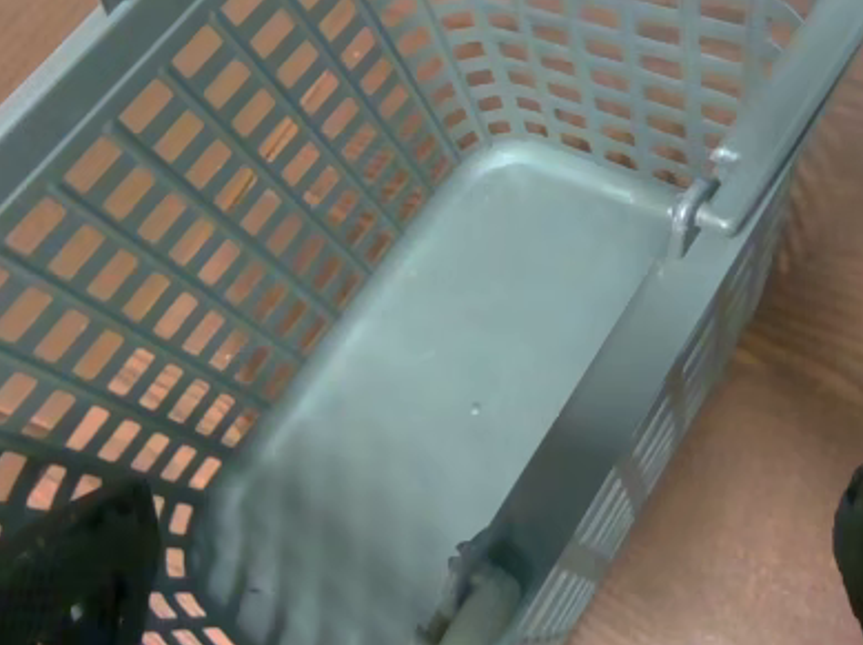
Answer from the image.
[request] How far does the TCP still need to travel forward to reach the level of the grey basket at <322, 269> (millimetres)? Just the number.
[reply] 345
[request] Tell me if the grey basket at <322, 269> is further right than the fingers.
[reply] no
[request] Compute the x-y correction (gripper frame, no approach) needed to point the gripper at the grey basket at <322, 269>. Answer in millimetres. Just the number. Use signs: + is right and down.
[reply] [-112, 146]
